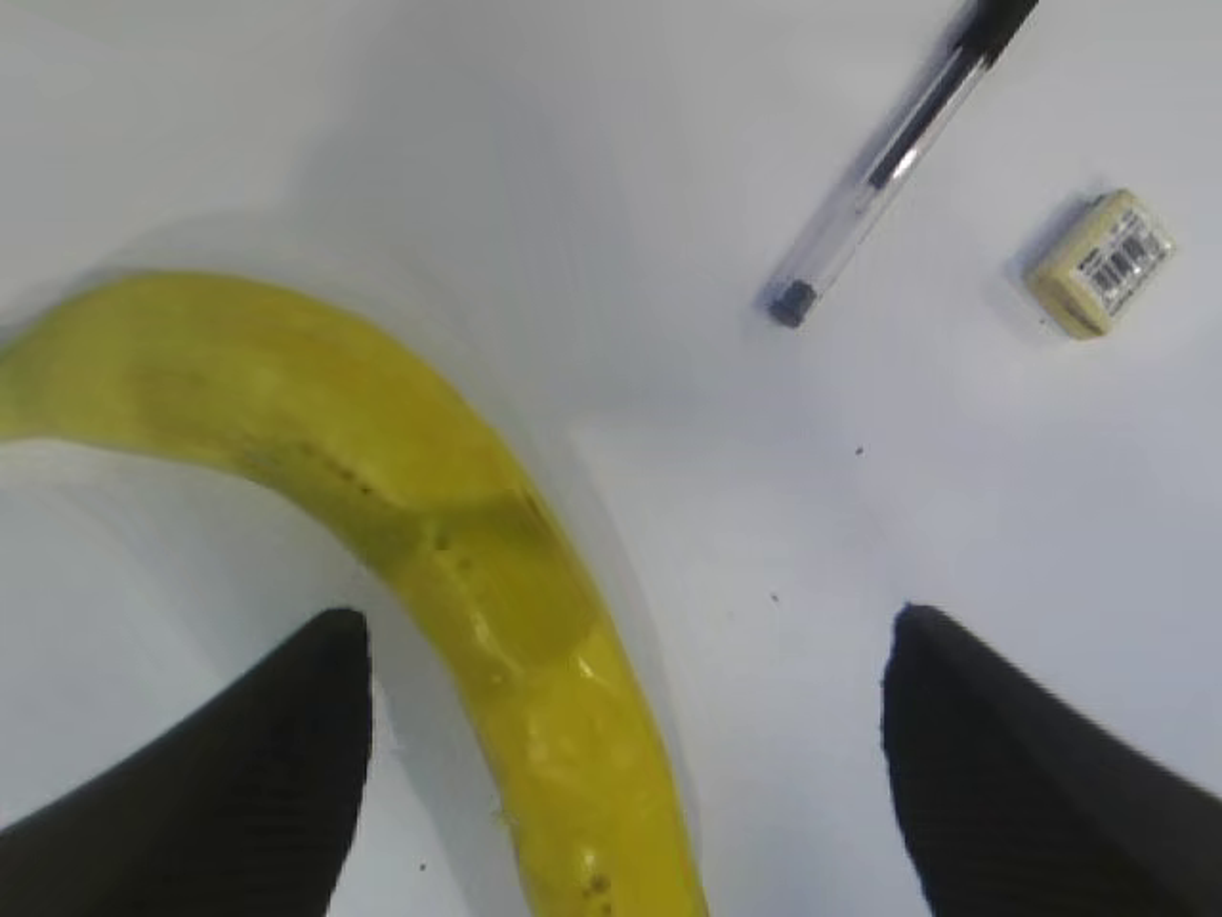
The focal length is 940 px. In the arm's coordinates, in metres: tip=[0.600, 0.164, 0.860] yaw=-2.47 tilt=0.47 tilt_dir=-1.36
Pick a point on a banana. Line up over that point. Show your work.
Banana: pixel (252, 381)
Where the gripper would land: (567, 618)
Error right in the image ≈ -0.053 m
Error up in the image ≈ 0.041 m
Image right, in the arm's axes = (cos(yaw), sin(yaw)) = (cos(-2.47), sin(-2.47)) = (-0.783, -0.622)
Image up, in the arm's axes = (-sin(yaw), cos(yaw)) = (0.622, -0.783)
Move = error right · image right + error up · image up = -0.053 · (-0.783, -0.622) + 0.041 · (0.622, -0.783) = (0.067, 0.001) m
Goal = tip + move = (0.600, 0.164) + (0.067, 0.001) = (0.667, 0.165) m
Length of the move = √(0.067² + 0.001²) = 0.067 m
Lined up already (within 0.02 m)? 0.067 ≥ 0.02, so no
